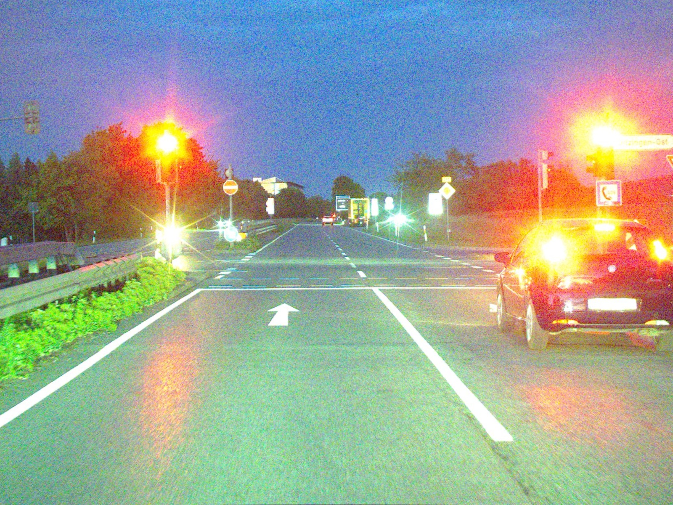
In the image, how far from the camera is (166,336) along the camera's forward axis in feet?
58.1

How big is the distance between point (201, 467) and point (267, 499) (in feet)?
3.59

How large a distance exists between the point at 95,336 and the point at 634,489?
1024cm

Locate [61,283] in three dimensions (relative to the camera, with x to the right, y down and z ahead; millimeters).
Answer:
(-3412, 381, 17825)

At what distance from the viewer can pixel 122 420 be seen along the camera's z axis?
428 inches

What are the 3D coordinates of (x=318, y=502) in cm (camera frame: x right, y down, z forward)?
(-10, 132, 767)

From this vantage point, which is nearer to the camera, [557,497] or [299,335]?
[557,497]

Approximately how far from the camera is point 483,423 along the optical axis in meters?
10.5

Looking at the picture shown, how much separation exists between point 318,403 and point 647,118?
24.7 meters

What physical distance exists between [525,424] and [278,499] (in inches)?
126

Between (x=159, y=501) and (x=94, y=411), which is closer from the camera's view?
(x=159, y=501)

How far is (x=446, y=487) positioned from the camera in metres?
8.08

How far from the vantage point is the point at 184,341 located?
1715cm

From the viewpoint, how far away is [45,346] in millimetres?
14186

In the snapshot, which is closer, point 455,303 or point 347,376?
point 347,376

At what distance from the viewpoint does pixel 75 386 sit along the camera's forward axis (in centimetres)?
1280

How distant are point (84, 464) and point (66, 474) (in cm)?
32

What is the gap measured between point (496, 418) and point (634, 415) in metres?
1.10

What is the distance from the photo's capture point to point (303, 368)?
560 inches

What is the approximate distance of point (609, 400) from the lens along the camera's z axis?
39.0 ft

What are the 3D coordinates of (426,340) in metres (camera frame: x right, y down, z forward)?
(1.08, 1.05, 17.29)

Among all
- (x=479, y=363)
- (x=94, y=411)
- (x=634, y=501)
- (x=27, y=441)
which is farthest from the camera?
(x=479, y=363)

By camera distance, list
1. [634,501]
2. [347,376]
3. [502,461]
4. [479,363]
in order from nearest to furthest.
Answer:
1. [634,501]
2. [502,461]
3. [347,376]
4. [479,363]
